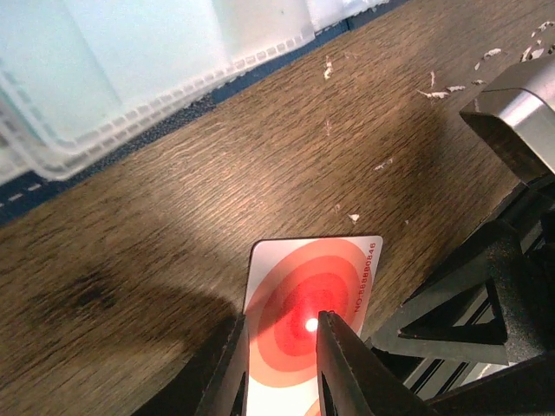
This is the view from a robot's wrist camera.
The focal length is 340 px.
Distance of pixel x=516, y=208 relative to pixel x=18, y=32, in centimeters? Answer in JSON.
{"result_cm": 23}
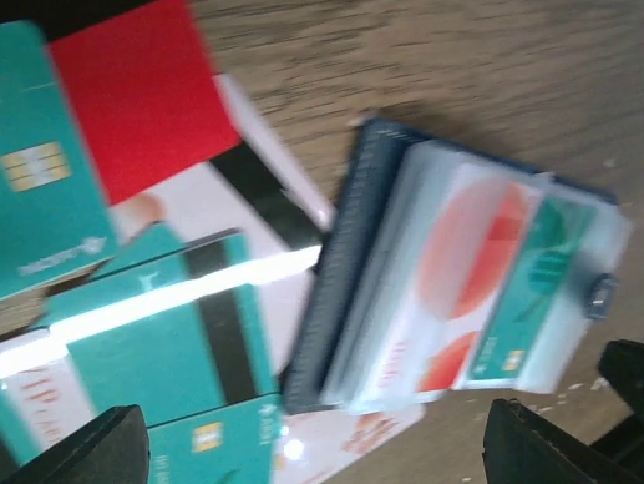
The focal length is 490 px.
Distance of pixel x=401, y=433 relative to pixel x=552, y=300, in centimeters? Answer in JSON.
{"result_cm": 9}
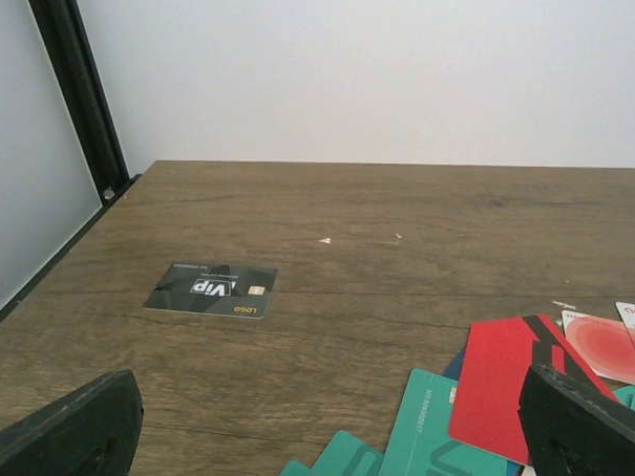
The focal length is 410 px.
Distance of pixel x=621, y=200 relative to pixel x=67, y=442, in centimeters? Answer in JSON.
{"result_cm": 49}
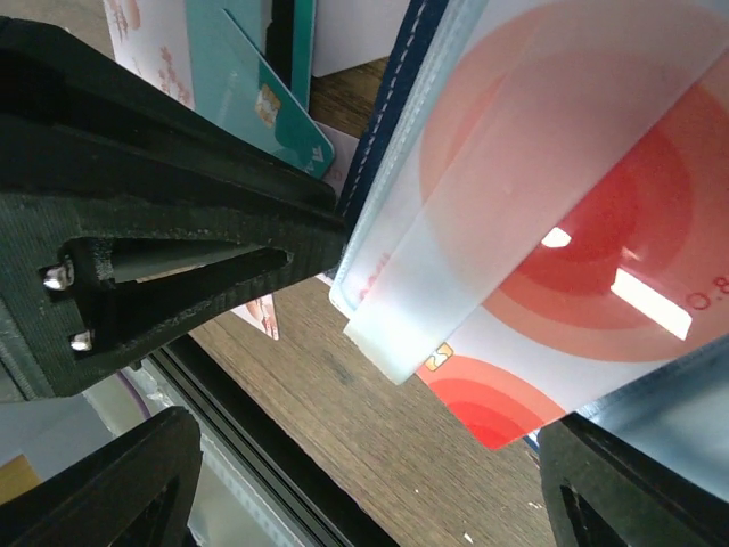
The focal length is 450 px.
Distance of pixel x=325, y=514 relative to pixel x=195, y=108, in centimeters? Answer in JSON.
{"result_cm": 23}
